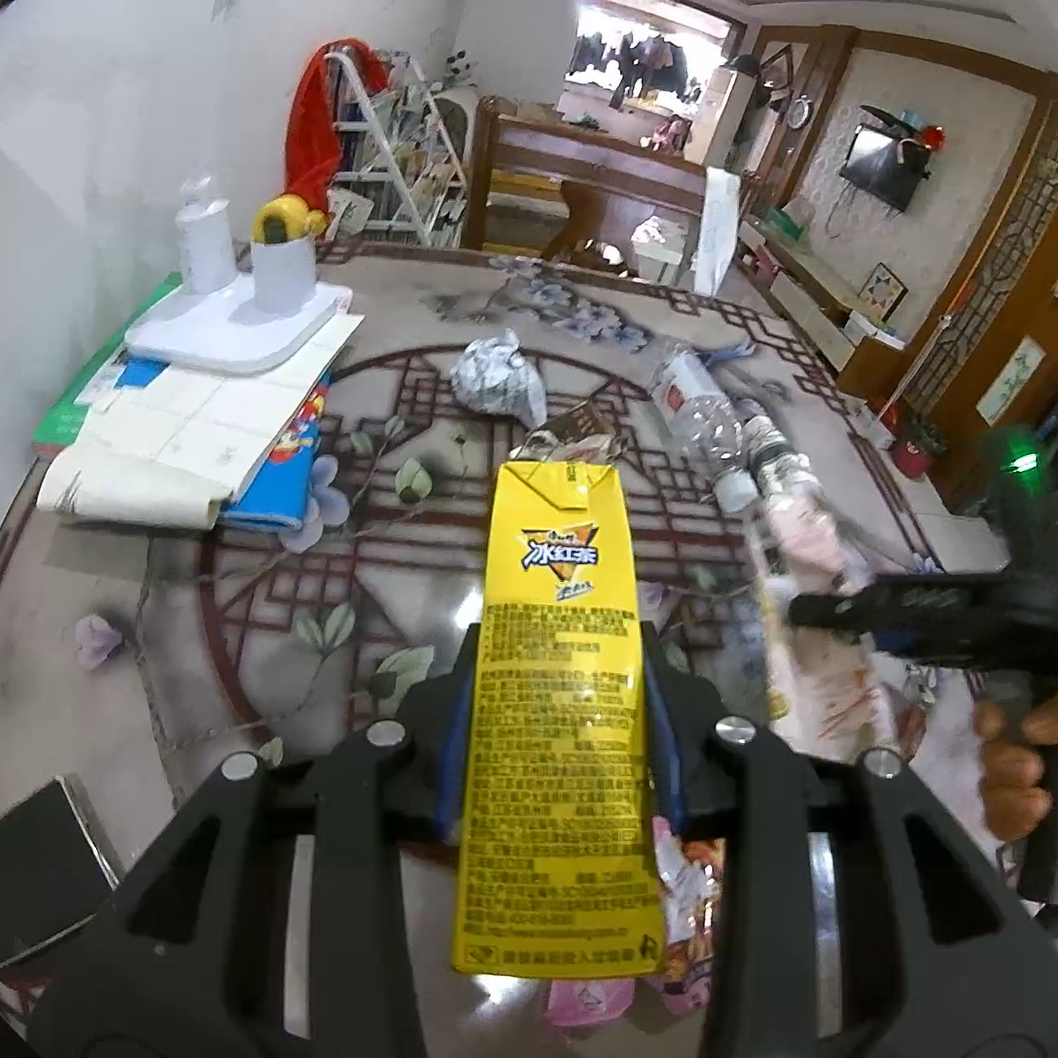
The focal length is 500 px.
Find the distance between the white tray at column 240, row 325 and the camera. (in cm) 34.1 cm
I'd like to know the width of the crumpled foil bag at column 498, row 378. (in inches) 2.3 in
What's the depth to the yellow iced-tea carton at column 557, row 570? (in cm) 12.1 cm
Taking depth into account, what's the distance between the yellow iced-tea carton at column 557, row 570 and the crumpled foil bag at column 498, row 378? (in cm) 26.4 cm
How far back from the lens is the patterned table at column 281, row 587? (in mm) 260 mm
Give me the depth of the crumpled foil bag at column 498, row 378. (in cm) 35.6 cm
